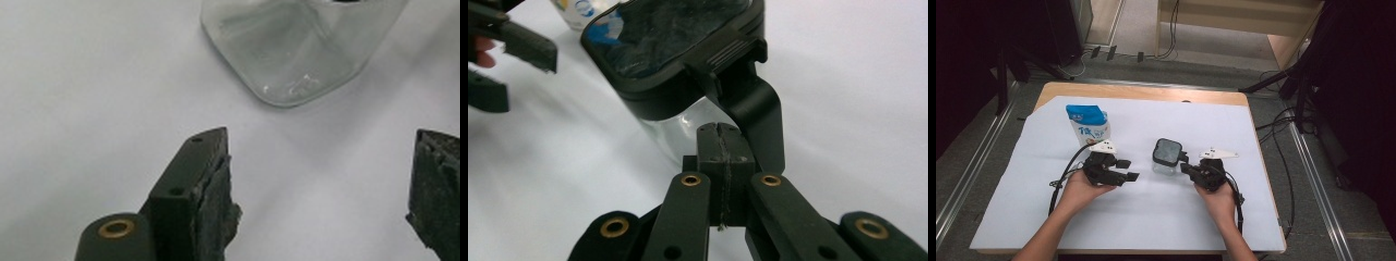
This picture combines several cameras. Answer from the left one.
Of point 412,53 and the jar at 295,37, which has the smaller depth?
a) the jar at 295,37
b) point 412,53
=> a)
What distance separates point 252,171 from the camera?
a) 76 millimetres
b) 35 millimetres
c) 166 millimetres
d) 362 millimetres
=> c)
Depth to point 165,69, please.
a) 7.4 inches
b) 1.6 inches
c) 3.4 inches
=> a)
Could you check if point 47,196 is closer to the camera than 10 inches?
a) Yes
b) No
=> a)
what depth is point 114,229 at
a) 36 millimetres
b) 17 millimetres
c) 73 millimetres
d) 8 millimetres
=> c)
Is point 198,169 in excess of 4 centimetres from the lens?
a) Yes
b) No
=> a)
